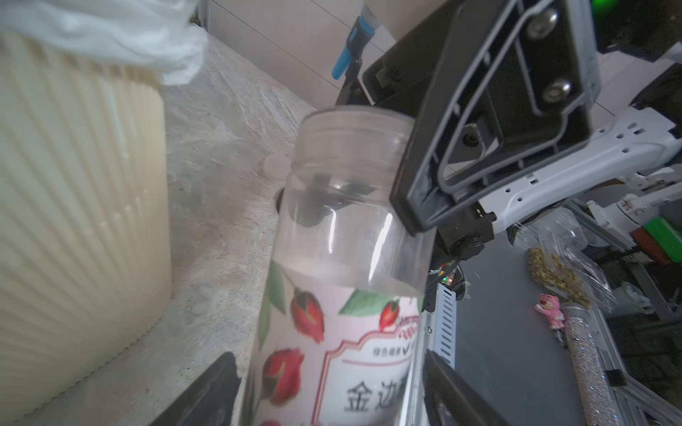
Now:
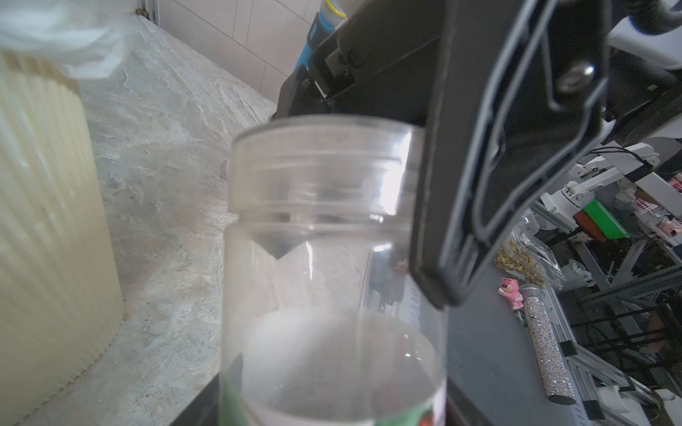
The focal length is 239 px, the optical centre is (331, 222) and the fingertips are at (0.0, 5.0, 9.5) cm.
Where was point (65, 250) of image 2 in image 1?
[142, 231]
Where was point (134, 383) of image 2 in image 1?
[178, 356]
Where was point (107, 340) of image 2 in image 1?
[158, 315]
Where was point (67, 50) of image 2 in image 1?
[168, 62]
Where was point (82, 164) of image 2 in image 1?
[162, 157]
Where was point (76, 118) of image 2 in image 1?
[164, 118]
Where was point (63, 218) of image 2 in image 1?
[144, 202]
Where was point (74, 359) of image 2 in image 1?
[133, 327]
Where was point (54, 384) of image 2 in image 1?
[116, 347]
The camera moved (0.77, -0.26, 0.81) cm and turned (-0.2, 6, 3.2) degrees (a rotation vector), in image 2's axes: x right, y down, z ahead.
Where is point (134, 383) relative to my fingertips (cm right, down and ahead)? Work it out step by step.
In image 1: (178, 356)
Lens distortion: small
Corrected for the turn = (178, 356) rotated by (0.2, -6, -3.2) degrees = (149, 375)
Parallax in x = 149 − 134 = 15 px
Pixels from centre = 149 − 331 = -182 px
Depth = (focal length × move right − pixels from centre × move ahead) ÷ parallax = (239 × 0.77 − (-182) × 0.81) ÷ 15 = (184.03 − (-147.42)) ÷ 15 = 331.45 ÷ 15 = 22.1 cm
Right of the camera ≈ -18.3 cm
Down from the camera ≈ 14.0 cm
Offset = (right, down, depth) − fingertips = (-18.3, 14.0, 22.1) − (0.0, 5.0, 9.5) = (-18.3, 9.0, 12.6) cm
Between the fingers? no
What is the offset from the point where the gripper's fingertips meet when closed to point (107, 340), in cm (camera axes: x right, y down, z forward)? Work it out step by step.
In image 1: (158, 315)
Lens distortion: small
Corrected for the turn = (158, 315) rotated by (0.2, -6, -3.2) degrees = (123, 333)
Parallax in x = 123 − 107 = 16 px
Pixels from centre = 123 − 331 = -208 px
Depth = (focal length × move right − pixels from centre × move ahead) ÷ parallax = (239 × 0.77 − (-208) × 0.81) ÷ 16 = (184.03 − (-168.48)) ÷ 16 = 352.51 ÷ 16 = 22.0 cm
Right of the camera ≈ -20.7 cm
Down from the camera ≈ 10.1 cm
Offset = (right, down, depth) − fingertips = (-20.7, 10.1, 22.0) − (0.0, 5.0, 9.5) = (-20.7, 5.1, 12.5) cm
Between the fingers? no
